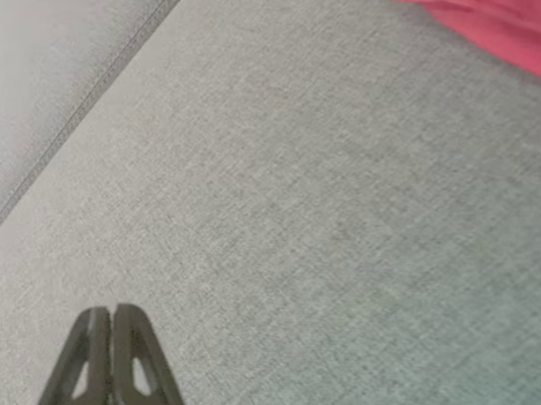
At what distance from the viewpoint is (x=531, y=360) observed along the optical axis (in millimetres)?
135

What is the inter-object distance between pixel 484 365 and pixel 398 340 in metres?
0.02

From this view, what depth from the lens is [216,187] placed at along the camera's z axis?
227 millimetres

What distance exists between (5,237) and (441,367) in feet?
1.01

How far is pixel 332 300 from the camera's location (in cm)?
16.8

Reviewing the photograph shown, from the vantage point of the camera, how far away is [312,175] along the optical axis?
20.1cm

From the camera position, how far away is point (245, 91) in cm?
25.5

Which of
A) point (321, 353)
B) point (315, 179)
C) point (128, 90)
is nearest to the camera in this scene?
point (321, 353)

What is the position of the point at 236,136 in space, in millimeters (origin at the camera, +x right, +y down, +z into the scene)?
(-14, -26, 240)

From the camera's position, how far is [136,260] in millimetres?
232

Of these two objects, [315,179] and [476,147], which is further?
[315,179]

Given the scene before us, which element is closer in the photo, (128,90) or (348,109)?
(348,109)

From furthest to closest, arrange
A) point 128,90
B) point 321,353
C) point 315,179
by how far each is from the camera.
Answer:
point 128,90, point 315,179, point 321,353

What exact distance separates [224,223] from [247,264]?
0.082ft

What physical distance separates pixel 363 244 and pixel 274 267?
0.03 metres

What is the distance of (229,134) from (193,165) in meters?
0.02

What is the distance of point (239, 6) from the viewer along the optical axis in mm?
313

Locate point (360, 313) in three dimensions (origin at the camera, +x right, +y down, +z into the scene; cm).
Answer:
(2.3, 3.0, 16.1)

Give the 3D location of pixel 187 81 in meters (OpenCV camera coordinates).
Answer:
(-0.042, -0.062, 0.302)

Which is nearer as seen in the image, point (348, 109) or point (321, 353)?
point (321, 353)

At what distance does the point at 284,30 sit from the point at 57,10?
0.53 m

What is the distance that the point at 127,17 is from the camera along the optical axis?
22.47 inches

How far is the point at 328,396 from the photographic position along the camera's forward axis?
0.499ft
